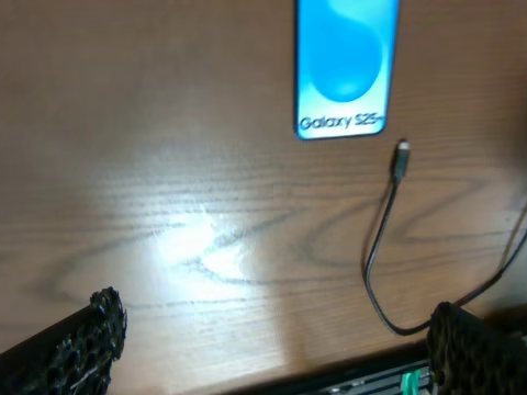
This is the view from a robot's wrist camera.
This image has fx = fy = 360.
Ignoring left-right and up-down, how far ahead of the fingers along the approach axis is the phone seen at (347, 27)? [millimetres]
about 200 millimetres
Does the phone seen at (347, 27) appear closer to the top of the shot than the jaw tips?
yes
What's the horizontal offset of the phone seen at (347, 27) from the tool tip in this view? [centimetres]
4.9 centimetres to the right
